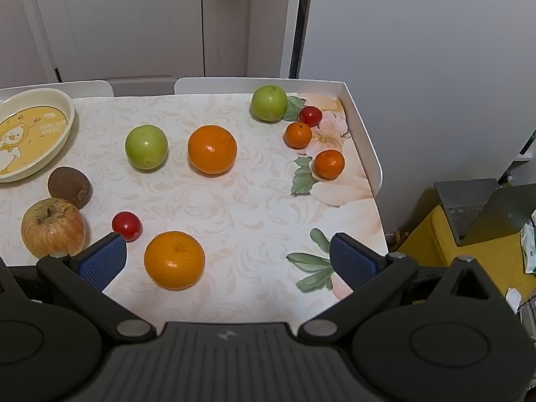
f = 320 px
1. Sorting the small orange at (298, 133) and the red cherry tomato at (127, 224) by pixel row counted from the top, largest first, which ends up first in the list: the red cherry tomato at (127, 224) or the small orange at (298, 133)?
the red cherry tomato
2. Trimming the picture from its left side, which would disappear sooner: the small orange at (298, 133) or the red cherry tomato at (127, 224)?
the red cherry tomato
3. Suppose a hand passes sideways just in front of the lens, blocking the small orange at (298, 133) earlier than the red cherry tomato at (127, 224). From which side, left or right, did it enter?
right
4. If you swept your eyes down from the top edge of the picture, which of the red cherry tomato at (127, 224) or the small orange at (298, 133) would you come to first?
the small orange
